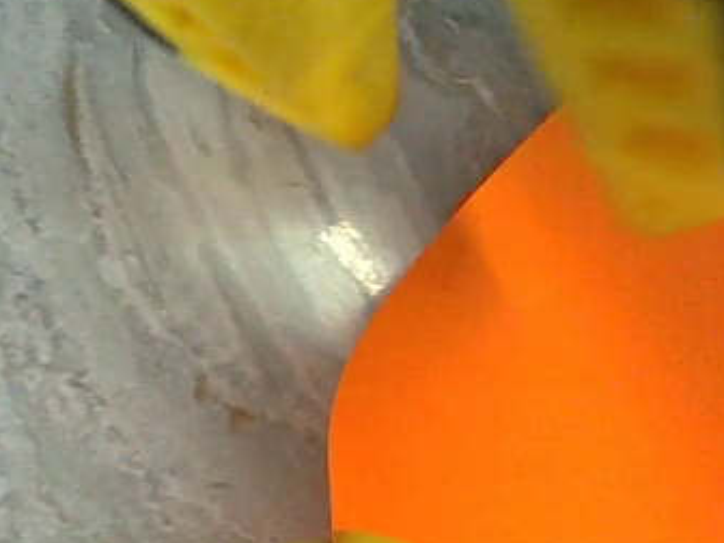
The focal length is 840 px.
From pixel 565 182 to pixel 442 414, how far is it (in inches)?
2.15

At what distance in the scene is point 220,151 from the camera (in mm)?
158

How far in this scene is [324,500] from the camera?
0.140 m

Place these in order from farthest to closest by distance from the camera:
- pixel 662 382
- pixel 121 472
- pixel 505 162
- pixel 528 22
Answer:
pixel 505 162 → pixel 662 382 → pixel 121 472 → pixel 528 22

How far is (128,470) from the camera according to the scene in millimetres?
131

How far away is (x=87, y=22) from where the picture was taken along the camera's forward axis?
15.9 centimetres

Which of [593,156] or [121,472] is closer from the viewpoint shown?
[593,156]

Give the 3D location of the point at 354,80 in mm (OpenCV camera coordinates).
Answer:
(-1, -32, 143)

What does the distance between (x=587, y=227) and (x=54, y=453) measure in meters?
0.101

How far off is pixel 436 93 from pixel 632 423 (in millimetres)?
79

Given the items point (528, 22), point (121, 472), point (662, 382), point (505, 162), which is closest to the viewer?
point (528, 22)

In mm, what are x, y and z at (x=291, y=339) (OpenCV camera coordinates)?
(-12, 12, 148)

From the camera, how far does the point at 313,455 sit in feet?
0.465

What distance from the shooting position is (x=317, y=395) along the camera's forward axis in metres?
0.146

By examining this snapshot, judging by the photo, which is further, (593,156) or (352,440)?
(352,440)

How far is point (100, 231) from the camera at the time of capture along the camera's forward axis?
144 mm

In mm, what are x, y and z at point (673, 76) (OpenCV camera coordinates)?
(27, -17, 74)

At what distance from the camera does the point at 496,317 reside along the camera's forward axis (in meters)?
0.149

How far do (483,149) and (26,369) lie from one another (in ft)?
0.331

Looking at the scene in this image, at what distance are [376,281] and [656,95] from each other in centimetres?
8.6

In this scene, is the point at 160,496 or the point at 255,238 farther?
the point at 255,238

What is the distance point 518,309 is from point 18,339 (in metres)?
0.084

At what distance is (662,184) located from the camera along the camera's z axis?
9.4 cm
